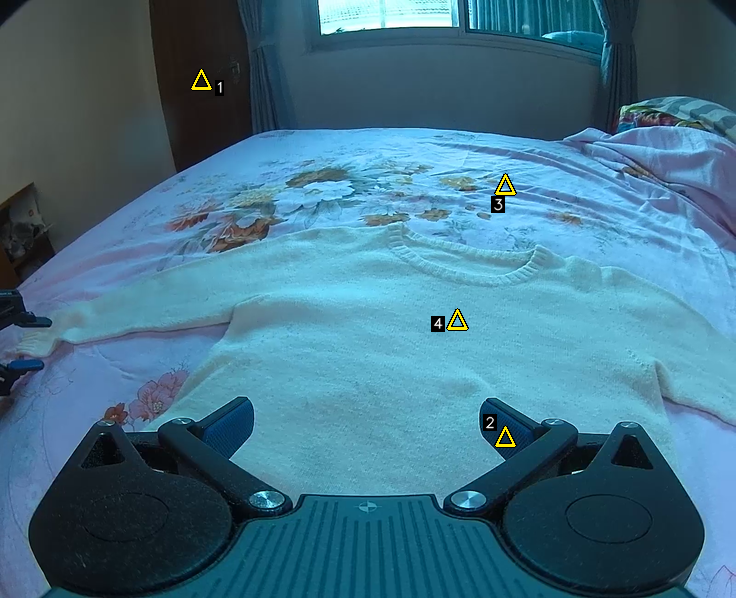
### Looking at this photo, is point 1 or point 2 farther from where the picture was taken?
Point 1, I'd say.

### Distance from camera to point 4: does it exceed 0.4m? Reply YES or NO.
NO

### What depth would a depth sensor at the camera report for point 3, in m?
Estimated at 0.535m.

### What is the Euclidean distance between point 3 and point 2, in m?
Close to 0.545m.

